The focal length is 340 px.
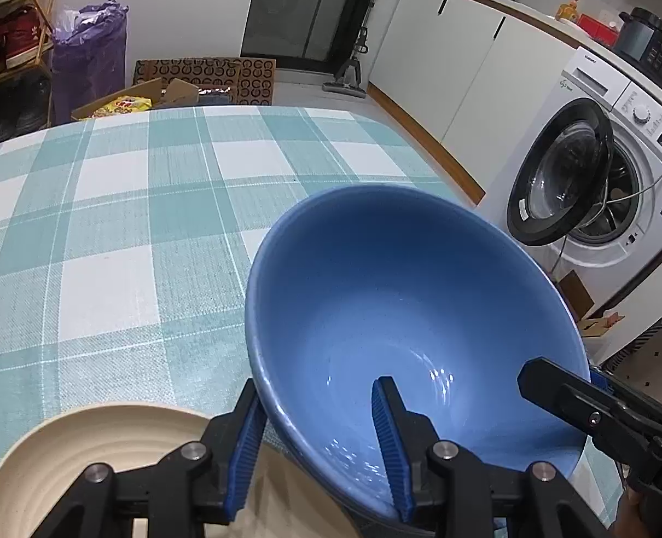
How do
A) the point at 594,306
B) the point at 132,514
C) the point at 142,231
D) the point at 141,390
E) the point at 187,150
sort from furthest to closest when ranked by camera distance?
the point at 594,306 > the point at 187,150 > the point at 142,231 > the point at 141,390 > the point at 132,514

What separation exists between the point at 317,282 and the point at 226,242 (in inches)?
4.19

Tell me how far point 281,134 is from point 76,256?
0.887 feet

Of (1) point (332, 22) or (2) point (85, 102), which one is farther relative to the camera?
(1) point (332, 22)

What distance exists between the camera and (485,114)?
1.148 metres

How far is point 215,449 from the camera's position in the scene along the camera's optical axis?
0.073m

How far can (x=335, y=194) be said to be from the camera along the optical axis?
16.9 centimetres

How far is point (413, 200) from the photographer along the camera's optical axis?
0.193 metres

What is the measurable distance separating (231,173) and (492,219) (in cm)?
106.6

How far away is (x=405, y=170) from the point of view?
1.335 ft

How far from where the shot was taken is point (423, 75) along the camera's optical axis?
55.11 inches

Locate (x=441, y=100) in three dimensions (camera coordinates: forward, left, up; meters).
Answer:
(1.342, -0.504, 0.777)

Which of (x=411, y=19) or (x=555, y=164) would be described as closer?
(x=555, y=164)

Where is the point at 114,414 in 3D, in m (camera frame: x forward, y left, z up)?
(0.117, 0.097, -0.063)

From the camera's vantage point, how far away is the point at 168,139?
0.321m

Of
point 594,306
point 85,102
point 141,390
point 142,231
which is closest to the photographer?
point 141,390

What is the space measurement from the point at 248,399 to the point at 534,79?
132.6 centimetres

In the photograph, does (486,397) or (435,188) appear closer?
(486,397)

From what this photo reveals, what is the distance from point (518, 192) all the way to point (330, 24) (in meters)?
1.350

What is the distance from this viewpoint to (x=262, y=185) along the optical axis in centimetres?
30.6

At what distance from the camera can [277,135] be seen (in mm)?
378

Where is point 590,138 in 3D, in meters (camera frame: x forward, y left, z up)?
(0.650, -0.689, 0.366)

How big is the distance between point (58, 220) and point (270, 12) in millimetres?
1679
